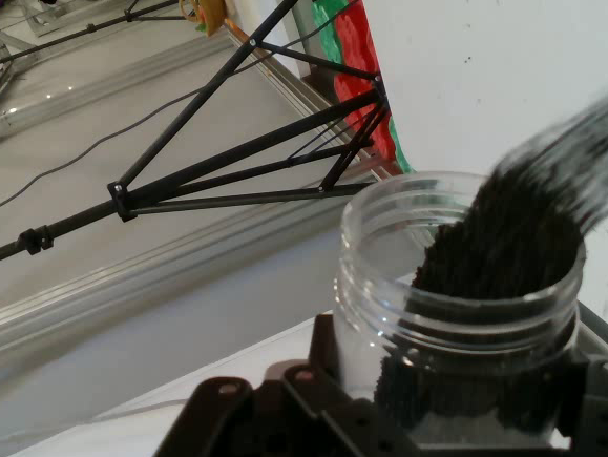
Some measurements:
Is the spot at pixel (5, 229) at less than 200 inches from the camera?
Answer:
yes
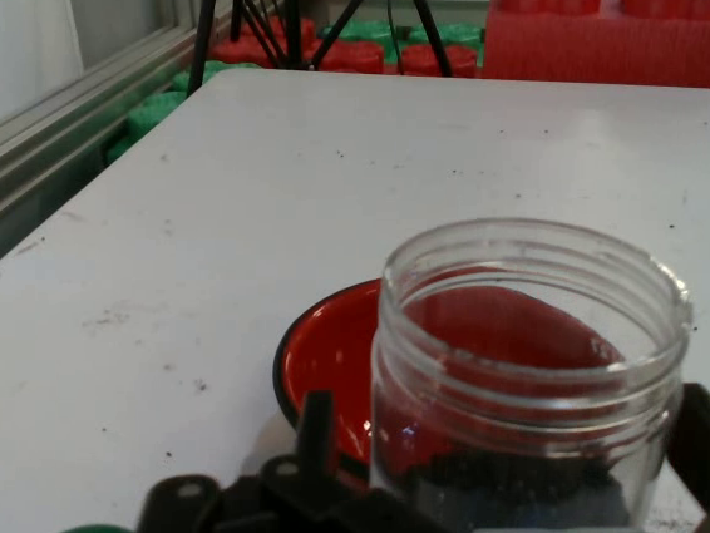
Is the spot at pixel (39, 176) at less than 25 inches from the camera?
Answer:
no
